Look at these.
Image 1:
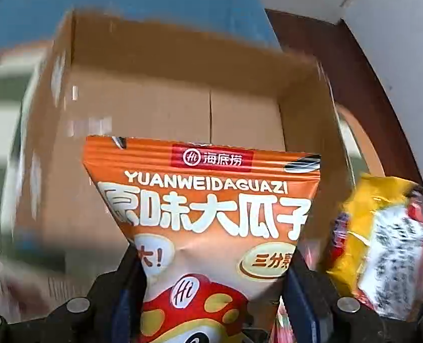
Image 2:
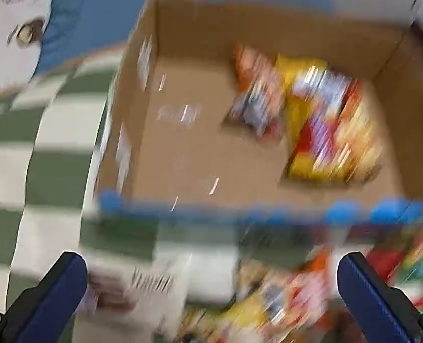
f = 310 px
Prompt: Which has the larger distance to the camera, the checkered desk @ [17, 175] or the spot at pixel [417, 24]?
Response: the spot at pixel [417, 24]

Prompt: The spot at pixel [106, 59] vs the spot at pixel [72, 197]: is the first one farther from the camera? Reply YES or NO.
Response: YES

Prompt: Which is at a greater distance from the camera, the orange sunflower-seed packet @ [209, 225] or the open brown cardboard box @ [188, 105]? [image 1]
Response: the open brown cardboard box

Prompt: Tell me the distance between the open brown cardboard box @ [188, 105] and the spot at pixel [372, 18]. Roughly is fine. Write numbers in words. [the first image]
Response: two thousand three hundred sixteen millimetres

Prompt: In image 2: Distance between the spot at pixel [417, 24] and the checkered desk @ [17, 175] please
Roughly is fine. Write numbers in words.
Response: two thousand eight hundred sixteen millimetres

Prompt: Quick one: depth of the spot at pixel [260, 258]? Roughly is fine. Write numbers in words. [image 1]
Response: ninety-five millimetres

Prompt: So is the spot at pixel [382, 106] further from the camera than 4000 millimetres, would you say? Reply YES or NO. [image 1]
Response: NO

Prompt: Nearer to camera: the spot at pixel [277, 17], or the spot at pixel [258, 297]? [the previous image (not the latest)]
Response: the spot at pixel [258, 297]

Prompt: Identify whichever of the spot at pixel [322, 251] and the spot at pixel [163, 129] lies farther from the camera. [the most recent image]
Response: the spot at pixel [163, 129]

